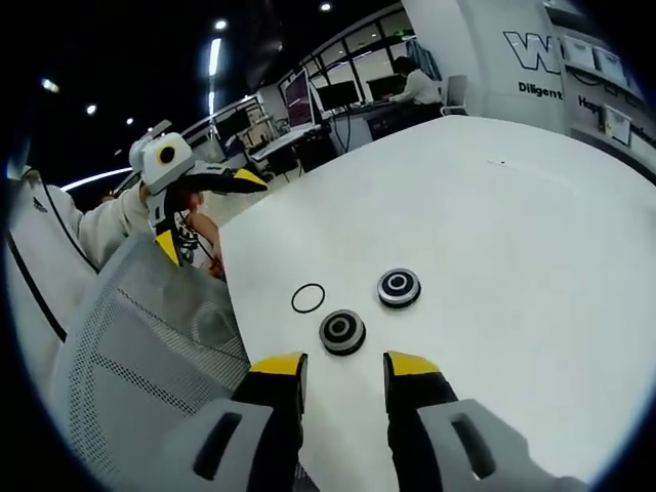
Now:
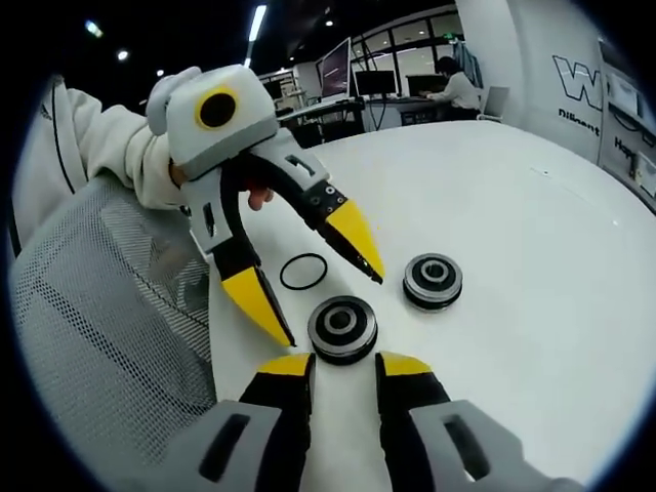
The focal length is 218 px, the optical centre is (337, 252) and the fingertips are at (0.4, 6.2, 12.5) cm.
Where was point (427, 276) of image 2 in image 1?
[392, 286]
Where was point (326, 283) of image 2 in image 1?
[325, 303]
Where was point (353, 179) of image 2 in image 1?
[330, 208]
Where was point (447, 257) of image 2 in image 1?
[406, 269]
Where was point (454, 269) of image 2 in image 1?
[412, 277]
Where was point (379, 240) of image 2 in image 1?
[358, 263]
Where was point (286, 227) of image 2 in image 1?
[287, 264]
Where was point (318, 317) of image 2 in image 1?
[324, 327]
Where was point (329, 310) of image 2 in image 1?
[331, 321]
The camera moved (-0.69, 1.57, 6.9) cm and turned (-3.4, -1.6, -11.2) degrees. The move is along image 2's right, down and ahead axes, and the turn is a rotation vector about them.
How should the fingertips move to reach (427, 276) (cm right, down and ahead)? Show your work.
Match in image 1: (392, 286)
Lens distortion: too large to triangulate
Depth by eye ~ 13.3 cm
Right of the camera ~ 5.9 cm
Down from the camera ~ 1.6 cm
From the fingertips = (right, down, depth) - fingertips = (5.9, 1.6, 13.3) - (0.4, 6.2, 12.5) = (5.5, -4.6, 0.8) cm
Between the fingers? no
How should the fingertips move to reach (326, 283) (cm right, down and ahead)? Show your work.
Match in image 1: (325, 303)
Lens distortion: small
Without the rotation = (325, 303) rotated by (3.4, 1.6, 11.2) degrees = (323, 287)
Disparity in y = 287 - 283 = 4 px, too small to triangulate
Depth by eye ~ 17.5 cm
Right of the camera = (x - centre x) * depth / focal length = (326 - 337) * 17.5 / 218 = -0.9 cm
Down from the camera = (y - centre y) * depth / focal length = (283 - 252) * 17.5 / 218 = 2.5 cm
From the fingertips = (right, down, depth) - fingertips = (-0.9, 2.5, 17.5) - (0.4, 6.2, 12.5) = (-1.3, -3.7, 5.0) cm
Between the fingers? no
